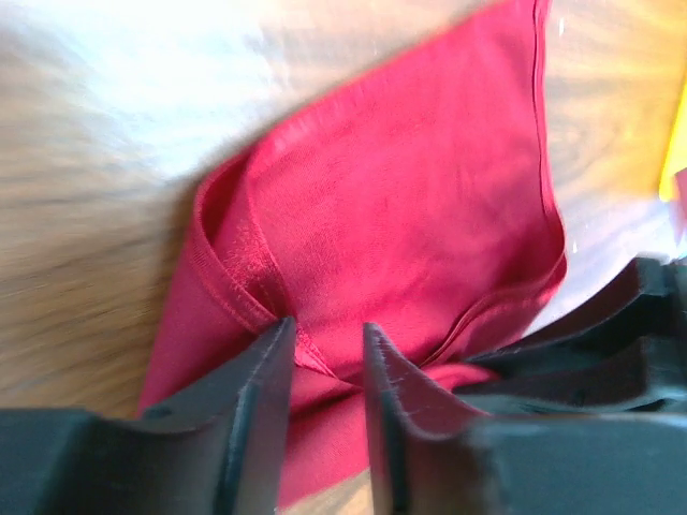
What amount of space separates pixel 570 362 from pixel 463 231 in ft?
0.275

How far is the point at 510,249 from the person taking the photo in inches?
10.01

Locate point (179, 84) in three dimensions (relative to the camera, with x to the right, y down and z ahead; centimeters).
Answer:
(-4.7, -4.8, 11.4)

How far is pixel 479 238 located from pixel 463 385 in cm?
8.1

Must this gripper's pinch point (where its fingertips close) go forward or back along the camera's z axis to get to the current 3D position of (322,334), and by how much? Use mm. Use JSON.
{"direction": "forward", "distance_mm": 25}

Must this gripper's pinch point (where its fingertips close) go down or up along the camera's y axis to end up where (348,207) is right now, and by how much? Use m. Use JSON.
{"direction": "up", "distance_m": 0.045}

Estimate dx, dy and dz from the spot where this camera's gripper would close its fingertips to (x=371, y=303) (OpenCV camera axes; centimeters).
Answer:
(1.8, -0.6, 4.0)

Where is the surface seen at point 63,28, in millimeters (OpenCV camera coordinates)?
(-66, -53, 95)

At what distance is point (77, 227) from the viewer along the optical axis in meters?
0.108

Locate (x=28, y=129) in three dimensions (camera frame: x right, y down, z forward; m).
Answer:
(-0.075, -0.031, 0.096)

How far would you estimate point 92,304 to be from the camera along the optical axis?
116 millimetres

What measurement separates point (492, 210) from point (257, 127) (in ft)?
0.493

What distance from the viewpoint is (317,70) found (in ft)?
0.458

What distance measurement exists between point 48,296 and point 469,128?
0.596 ft

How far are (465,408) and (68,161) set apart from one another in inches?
4.25

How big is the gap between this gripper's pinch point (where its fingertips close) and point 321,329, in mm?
25

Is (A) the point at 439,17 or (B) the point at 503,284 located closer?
(A) the point at 439,17

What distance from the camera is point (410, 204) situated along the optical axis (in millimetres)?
189

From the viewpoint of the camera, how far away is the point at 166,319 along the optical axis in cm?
12.7

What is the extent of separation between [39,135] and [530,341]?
8.59 inches

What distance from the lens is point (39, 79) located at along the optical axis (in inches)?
3.73

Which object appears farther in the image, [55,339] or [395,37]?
[395,37]

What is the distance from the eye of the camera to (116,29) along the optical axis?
0.101 metres

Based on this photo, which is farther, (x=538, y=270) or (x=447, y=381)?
(x=538, y=270)

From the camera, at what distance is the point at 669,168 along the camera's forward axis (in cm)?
41.5

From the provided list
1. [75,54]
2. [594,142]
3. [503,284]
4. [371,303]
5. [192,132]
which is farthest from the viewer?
[594,142]

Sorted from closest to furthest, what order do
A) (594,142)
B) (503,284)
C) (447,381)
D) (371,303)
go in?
1. (371,303)
2. (447,381)
3. (503,284)
4. (594,142)
